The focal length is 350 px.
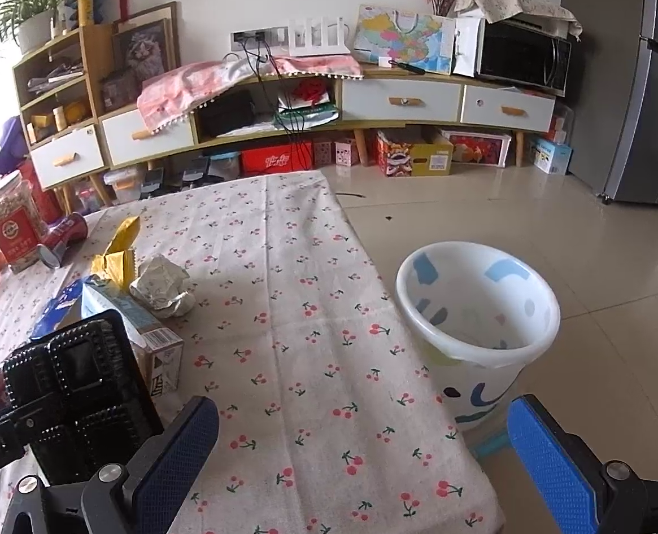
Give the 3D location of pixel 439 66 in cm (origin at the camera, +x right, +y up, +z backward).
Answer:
(44.0, 86.2, -124.8)

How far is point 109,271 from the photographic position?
0.983ft

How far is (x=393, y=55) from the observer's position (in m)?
1.252

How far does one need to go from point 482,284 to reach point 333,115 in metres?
0.961

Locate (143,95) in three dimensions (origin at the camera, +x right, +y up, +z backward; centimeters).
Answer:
(-71.2, 66.0, -107.0)

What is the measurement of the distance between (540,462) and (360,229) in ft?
3.164

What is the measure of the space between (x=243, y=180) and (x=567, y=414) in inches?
28.91

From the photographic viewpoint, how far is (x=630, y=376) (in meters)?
0.545

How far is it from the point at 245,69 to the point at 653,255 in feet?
5.496

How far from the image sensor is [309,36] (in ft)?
3.920

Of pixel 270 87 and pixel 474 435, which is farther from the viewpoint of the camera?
pixel 270 87

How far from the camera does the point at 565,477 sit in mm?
58

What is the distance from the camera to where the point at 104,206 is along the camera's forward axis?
130.0 cm

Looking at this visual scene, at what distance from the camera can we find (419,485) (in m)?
0.190

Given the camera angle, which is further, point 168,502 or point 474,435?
point 474,435

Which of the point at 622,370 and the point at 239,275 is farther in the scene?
the point at 622,370

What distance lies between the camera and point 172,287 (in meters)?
0.302

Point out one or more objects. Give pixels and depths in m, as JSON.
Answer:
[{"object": "bin", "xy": [475, 320], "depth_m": 0.464}]
